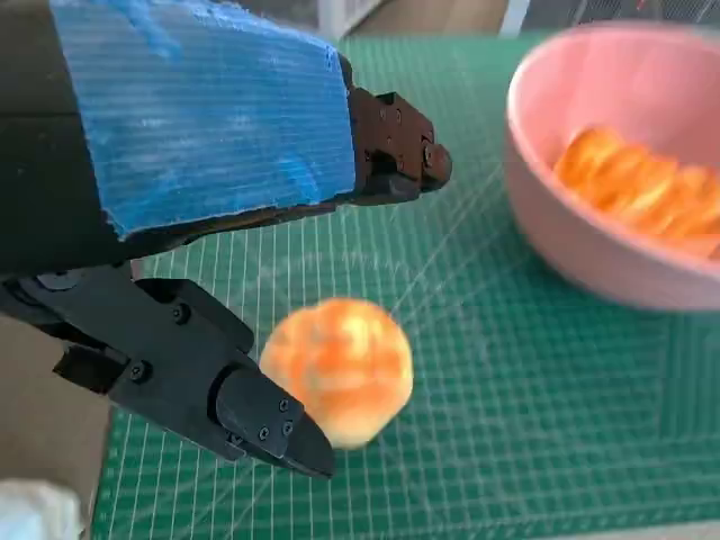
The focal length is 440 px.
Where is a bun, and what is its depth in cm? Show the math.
Location: (340, 369)
Endpoints: (296, 310), (394, 416)
Apparent span = sqrt((394 - 296)**2 + (416 - 310)**2) = 144 px
Physical span ~ 7.3 cm
Distance = focal length * physical span / apparent span = 440 * 7.3 / 144 = 22.3 cm
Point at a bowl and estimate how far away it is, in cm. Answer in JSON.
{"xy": [595, 248], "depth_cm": 20.8}
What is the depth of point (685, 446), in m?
0.238
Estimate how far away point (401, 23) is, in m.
1.478
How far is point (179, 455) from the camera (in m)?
0.233
